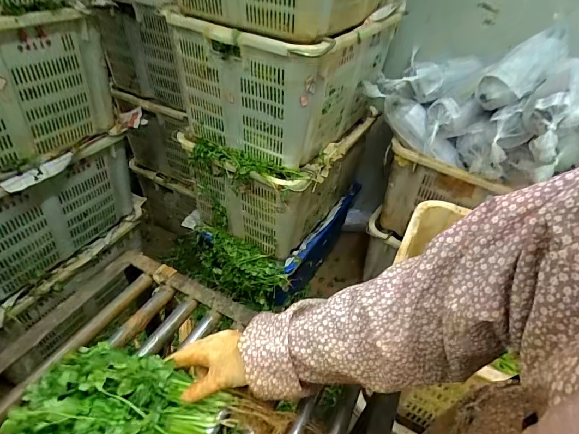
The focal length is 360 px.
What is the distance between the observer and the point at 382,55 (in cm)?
126.4

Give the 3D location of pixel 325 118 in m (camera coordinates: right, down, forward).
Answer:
(0.102, -0.279, 1.010)

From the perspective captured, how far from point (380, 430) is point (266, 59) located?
0.745 m

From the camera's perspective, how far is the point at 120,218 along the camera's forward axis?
1317 mm

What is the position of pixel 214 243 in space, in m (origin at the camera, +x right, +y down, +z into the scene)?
(-0.266, 0.094, 1.273)

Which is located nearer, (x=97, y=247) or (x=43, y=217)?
(x=43, y=217)

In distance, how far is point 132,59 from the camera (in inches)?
49.07

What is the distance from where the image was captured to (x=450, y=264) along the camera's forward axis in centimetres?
33.8

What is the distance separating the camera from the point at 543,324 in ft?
0.789

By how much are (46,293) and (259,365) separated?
3.211 ft

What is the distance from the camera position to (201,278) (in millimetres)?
1430

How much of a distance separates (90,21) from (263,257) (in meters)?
0.826

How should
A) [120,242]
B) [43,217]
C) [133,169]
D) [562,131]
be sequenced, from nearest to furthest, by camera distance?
[562,131], [43,217], [120,242], [133,169]

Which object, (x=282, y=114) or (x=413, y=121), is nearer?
(x=282, y=114)

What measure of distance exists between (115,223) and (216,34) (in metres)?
0.789

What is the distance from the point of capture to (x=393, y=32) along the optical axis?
1.209 metres

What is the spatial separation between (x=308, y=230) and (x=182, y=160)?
0.588 m

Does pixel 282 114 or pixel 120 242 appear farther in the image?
pixel 120 242

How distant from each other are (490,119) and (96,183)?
1.213m

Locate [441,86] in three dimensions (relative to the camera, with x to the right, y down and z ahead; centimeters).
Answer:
(47.7, -40.7, 112.2)

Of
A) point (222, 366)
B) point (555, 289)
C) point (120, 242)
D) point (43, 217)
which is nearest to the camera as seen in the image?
point (555, 289)

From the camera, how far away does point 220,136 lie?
1058mm

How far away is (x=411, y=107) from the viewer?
1.130 m
